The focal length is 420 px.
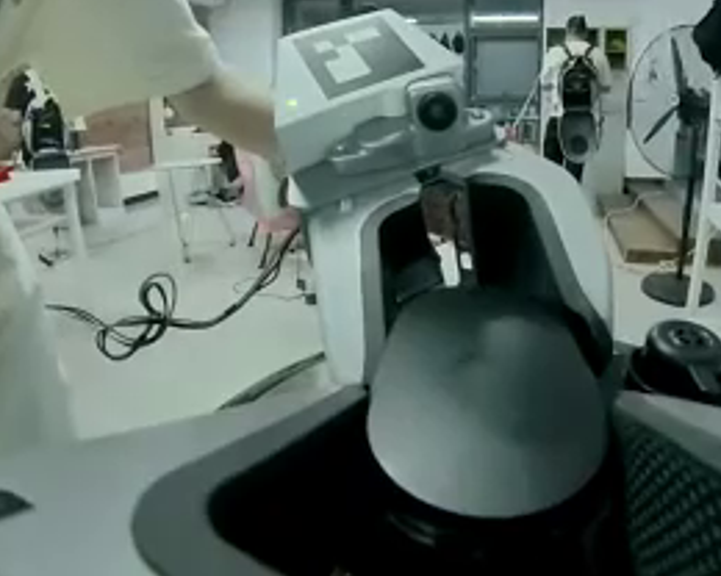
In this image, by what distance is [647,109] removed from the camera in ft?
10.351

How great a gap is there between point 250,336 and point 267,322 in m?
0.130

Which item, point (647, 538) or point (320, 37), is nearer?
point (647, 538)

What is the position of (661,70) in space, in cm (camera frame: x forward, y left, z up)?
(294.9, -282.6, 205.8)

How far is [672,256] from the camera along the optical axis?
6.948 ft

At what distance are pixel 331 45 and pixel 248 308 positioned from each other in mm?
2334

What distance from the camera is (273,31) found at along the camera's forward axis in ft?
15.947

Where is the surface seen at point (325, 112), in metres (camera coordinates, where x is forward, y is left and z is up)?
(0.174, 0.018, 0.074)

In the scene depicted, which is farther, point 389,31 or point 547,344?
point 389,31

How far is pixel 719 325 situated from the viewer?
1.344 meters

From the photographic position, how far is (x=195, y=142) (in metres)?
5.052

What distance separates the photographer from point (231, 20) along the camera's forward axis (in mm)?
5026

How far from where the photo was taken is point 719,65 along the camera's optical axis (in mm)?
891

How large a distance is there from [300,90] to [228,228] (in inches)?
147.69

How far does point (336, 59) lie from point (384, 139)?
51 mm

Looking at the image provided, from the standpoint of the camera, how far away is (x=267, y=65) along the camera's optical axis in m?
5.046

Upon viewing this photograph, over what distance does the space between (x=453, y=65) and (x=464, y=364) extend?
0.145 meters

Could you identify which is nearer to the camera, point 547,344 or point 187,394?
point 547,344

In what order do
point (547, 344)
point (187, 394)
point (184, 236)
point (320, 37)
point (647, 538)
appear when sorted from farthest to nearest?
point (184, 236)
point (187, 394)
point (320, 37)
point (547, 344)
point (647, 538)

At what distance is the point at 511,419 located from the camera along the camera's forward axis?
0.289 feet

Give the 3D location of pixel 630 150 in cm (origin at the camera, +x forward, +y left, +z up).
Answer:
(338.2, -262.8, 130.4)

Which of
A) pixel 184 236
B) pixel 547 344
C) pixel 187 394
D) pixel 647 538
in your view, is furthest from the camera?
pixel 184 236

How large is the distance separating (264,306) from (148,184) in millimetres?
3684
